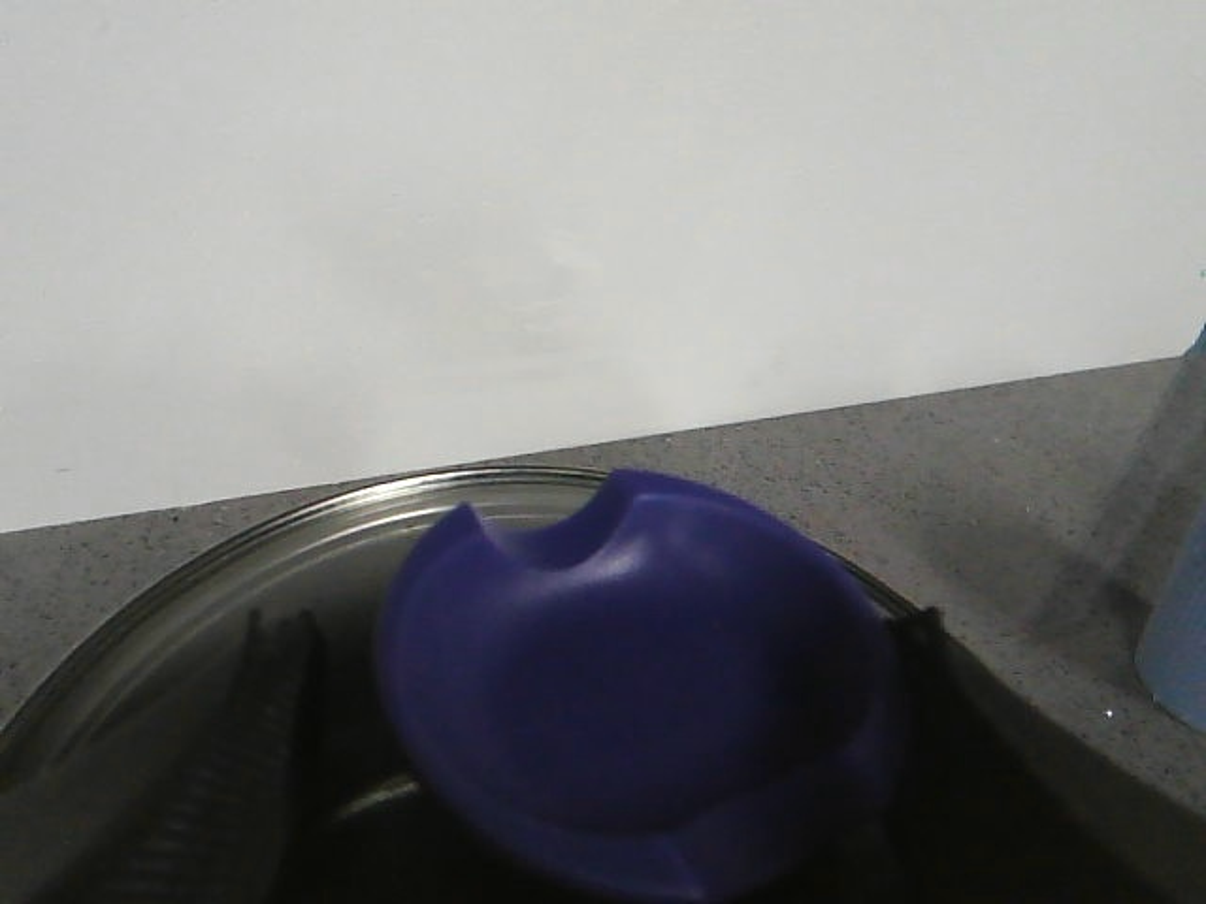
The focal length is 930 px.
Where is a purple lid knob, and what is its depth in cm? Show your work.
Location: (643, 686)
Edge pixels: (406, 744), (886, 636)
Size in pixels = √((886 - 406)² + (744 - 636)²) = 492 px
Actual size ≈ 5.5 cm
Depth = focal length · actual size / size in pixels = 930 · 5.5 / 492 = 10.4 cm
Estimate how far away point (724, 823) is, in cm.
9.5
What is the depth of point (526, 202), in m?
0.368
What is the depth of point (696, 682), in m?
0.111
